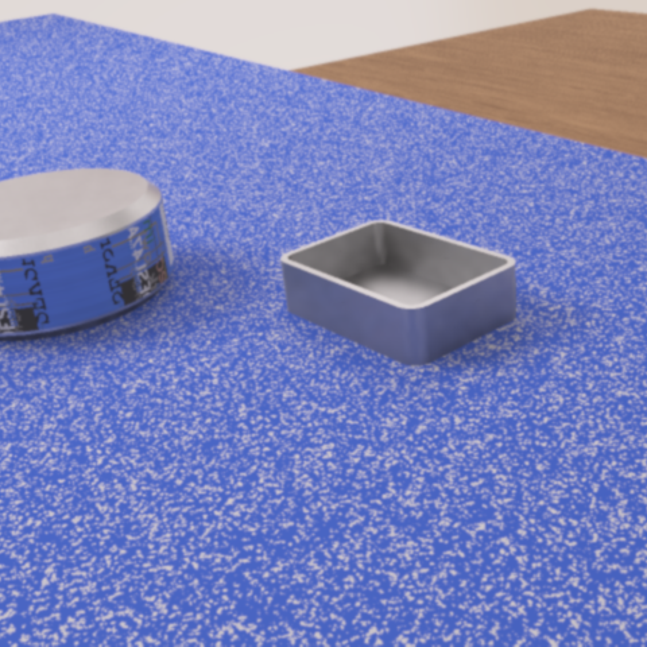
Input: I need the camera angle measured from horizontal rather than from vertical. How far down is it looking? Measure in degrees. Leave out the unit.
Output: 25
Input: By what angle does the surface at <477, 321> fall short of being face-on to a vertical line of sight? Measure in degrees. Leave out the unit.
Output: 90
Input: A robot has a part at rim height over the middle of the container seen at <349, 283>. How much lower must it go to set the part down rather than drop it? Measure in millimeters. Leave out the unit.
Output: 16
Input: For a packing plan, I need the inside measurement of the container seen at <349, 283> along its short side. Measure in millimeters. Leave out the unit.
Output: 42
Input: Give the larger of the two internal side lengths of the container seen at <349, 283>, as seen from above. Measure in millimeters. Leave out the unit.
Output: 61
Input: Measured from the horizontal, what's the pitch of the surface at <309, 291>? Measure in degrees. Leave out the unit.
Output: 90
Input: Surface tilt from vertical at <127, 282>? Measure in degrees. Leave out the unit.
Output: 0
